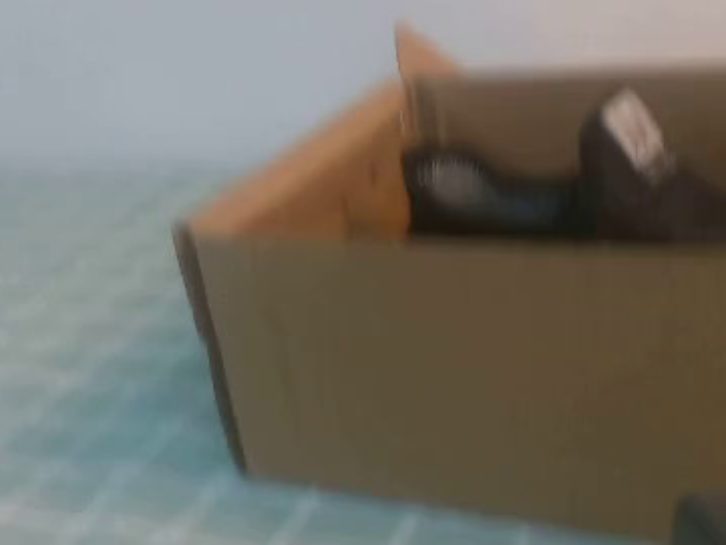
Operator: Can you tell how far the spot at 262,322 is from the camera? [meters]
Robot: 0.481 meters
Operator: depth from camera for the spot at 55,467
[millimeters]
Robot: 581 millimeters
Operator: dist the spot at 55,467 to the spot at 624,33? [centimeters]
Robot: 43.5 centimeters
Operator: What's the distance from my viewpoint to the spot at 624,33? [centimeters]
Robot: 77.2 centimeters
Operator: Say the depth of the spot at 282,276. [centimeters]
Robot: 46.4 centimeters
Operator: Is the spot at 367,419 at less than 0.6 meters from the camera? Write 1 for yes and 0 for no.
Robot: 1
